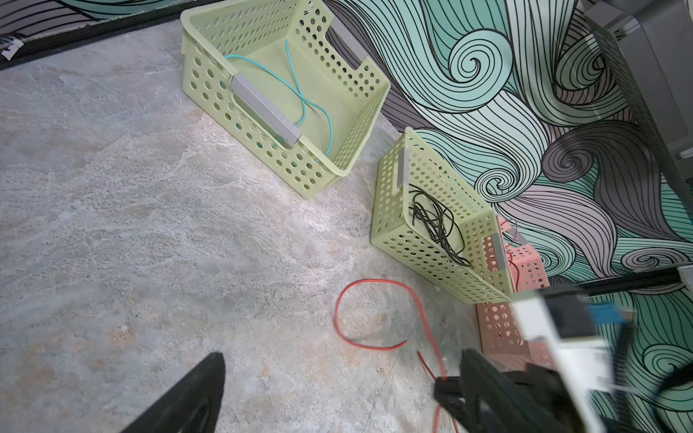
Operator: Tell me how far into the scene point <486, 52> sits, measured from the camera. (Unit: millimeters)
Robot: 481 millimeters
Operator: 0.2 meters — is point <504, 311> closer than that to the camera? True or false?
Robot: false
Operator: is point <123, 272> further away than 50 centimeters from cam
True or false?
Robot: false
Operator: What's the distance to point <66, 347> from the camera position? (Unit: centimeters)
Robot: 16.6 centimeters
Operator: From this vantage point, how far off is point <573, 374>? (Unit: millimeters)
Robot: 165 millimeters
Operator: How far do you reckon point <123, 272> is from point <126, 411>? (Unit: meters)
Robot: 0.094 meters
